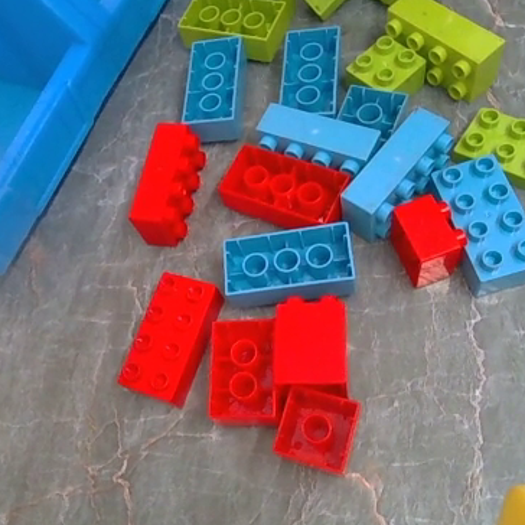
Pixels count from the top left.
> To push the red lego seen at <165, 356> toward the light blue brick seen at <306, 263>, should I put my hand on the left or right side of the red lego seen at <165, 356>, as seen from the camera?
left
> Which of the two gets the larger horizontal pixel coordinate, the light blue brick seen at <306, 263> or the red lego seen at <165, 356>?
the light blue brick
